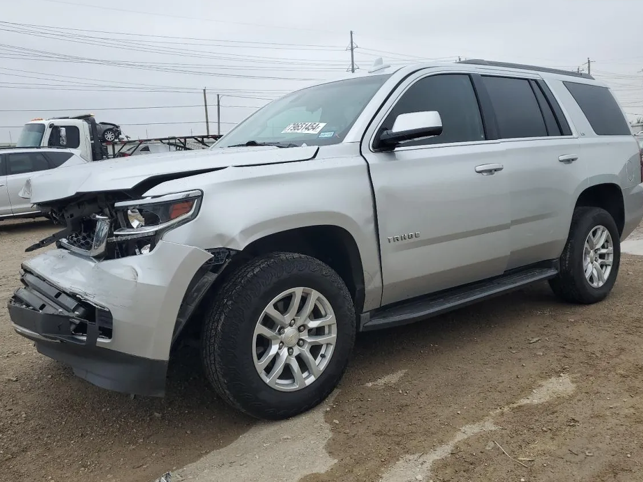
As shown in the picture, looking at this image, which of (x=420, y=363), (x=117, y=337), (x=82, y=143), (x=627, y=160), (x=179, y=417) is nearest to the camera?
(x=117, y=337)

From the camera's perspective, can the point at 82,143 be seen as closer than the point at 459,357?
No

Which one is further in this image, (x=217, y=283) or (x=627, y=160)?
(x=627, y=160)

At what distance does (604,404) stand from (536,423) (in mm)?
456

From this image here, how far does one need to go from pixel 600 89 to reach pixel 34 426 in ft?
16.9

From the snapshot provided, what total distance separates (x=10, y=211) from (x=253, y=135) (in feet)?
29.2

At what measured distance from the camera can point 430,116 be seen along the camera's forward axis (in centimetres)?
320

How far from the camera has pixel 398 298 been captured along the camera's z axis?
350cm

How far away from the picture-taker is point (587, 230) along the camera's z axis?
15.1 ft

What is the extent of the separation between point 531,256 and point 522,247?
20 cm

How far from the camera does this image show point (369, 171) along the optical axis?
3234 millimetres

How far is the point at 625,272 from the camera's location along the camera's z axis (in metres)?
5.93

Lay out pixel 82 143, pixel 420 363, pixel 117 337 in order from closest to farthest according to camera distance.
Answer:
1. pixel 117 337
2. pixel 420 363
3. pixel 82 143

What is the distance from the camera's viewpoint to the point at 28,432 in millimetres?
3000

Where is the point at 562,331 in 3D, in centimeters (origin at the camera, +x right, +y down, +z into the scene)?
(180, 67, 422)

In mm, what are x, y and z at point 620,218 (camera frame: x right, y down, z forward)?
(2705, -205, 5110)

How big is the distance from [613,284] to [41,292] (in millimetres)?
4552

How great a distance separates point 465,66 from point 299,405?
2.65m

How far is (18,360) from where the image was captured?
12.9ft

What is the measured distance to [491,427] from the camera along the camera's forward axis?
111 inches

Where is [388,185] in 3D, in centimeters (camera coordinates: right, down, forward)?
(38, -32, 329)

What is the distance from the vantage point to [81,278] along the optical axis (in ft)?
8.85

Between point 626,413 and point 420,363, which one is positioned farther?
point 420,363
